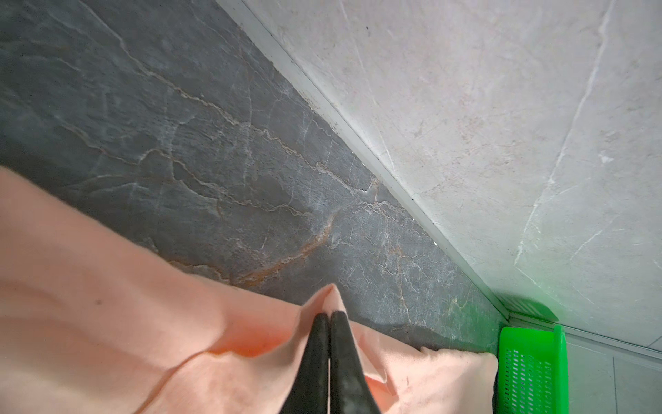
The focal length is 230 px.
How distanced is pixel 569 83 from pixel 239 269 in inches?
7.85

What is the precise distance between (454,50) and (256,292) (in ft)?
0.549

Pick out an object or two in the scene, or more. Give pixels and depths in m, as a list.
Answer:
- green basket (530, 366): 0.447 m

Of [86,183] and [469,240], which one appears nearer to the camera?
[86,183]

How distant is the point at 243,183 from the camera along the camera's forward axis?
126 mm

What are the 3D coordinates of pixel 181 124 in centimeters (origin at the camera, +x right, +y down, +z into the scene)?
(-6.9, -3.1, 10.7)

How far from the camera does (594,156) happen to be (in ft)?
0.508

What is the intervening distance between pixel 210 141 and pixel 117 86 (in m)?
0.038

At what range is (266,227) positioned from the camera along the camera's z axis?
0.135 metres

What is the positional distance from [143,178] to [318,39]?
0.413 feet

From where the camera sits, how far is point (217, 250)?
0.116m

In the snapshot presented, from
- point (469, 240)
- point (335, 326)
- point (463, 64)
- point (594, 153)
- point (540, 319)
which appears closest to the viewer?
point (335, 326)

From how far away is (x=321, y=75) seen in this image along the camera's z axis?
0.175 metres

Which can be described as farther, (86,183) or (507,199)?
(507,199)

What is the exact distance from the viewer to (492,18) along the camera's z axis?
0.111 m

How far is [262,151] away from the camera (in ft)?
0.438

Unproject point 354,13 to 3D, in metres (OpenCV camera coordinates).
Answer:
(0.014, -0.096, 0.130)

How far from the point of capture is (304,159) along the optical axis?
0.505 ft
